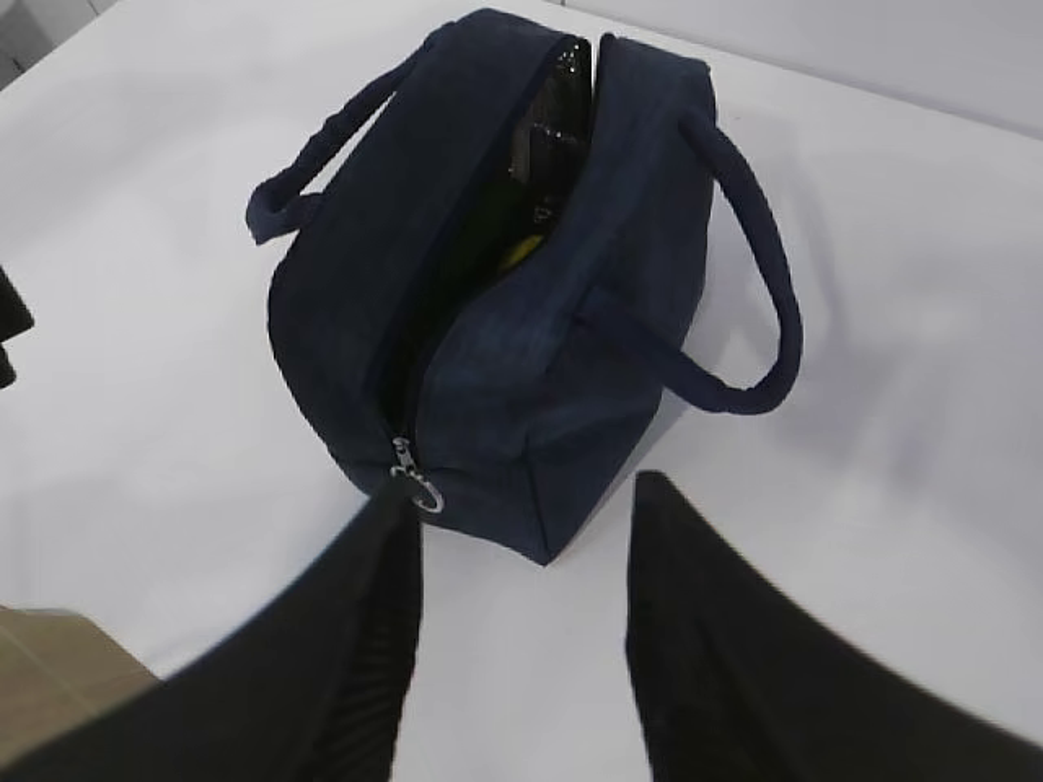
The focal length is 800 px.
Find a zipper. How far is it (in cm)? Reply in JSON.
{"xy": [400, 424], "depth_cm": 33.6}
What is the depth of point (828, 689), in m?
0.068
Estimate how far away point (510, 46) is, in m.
0.369
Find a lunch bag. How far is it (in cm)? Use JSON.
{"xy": [486, 289], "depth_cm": 31.5}
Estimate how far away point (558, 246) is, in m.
0.310
